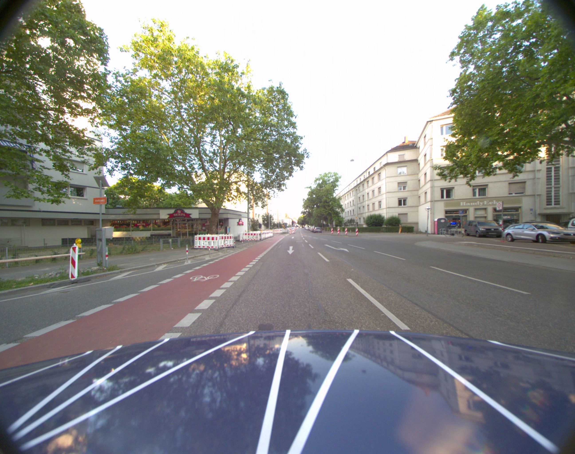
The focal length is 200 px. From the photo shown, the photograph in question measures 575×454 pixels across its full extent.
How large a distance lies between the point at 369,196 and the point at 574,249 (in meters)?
40.5

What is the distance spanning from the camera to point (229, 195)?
28083mm

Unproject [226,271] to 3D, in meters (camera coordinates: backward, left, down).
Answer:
(-8.09, 2.48, 1.69)

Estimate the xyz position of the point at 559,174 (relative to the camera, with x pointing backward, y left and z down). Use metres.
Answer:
(-24.30, -32.64, -6.64)

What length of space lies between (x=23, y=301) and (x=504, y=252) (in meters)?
20.4

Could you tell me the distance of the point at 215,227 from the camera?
22377mm

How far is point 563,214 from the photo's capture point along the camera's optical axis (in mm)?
24178

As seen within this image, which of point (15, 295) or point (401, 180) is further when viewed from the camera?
point (401, 180)

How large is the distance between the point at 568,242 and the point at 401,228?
18996mm

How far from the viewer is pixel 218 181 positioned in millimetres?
15414

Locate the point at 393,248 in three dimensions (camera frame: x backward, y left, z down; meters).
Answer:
(-14.01, -7.30, 1.35)

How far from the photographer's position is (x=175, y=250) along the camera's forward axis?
16141mm

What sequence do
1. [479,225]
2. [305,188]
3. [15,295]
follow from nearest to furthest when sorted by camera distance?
1. [15,295]
2. [479,225]
3. [305,188]

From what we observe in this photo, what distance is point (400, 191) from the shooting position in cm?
3868

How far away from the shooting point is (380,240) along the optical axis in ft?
67.7

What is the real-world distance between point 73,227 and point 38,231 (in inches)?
96.7

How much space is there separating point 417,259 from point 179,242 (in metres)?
17.0

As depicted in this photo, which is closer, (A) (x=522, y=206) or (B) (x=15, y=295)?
(B) (x=15, y=295)

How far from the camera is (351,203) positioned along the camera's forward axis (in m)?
69.1

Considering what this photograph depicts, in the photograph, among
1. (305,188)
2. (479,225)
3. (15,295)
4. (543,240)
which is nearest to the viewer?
(15,295)

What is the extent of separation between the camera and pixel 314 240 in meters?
22.8

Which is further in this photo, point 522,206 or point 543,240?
point 522,206

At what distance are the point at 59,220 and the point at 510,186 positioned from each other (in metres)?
52.3
